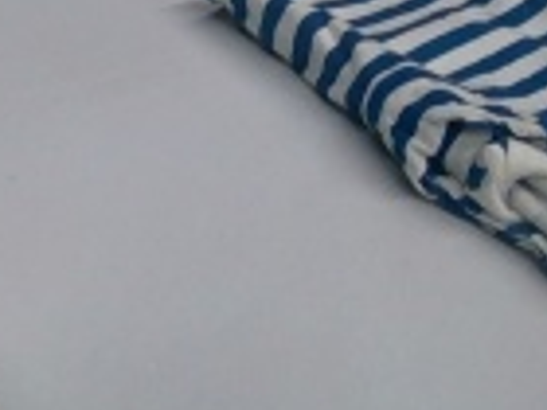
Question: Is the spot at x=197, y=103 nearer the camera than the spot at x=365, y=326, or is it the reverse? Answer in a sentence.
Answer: The spot at x=365, y=326 is nearer.

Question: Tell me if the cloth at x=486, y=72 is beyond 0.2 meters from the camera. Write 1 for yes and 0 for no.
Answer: 1

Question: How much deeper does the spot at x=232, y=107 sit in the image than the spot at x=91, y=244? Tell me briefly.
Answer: About 0.076 meters.

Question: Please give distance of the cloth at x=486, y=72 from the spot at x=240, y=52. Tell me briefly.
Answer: Just about 0.107 meters.

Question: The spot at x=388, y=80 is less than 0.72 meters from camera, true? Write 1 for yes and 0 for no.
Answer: 1

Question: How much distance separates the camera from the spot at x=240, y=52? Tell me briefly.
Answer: Around 0.387 meters.

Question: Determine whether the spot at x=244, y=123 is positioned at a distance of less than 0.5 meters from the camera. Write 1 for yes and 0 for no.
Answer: 1

